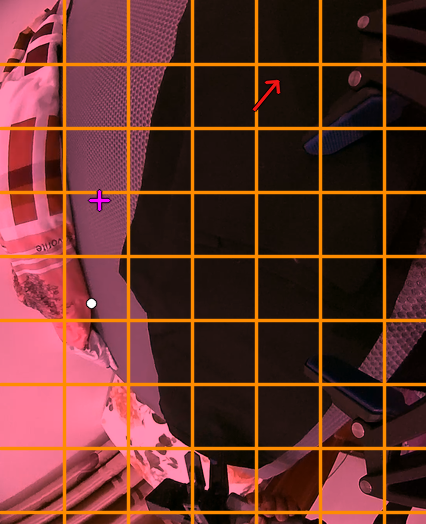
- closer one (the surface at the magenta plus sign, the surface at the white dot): the surface at the magenta plus sign
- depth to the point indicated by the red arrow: 96 mm
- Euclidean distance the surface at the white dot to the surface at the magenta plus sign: 302 mm
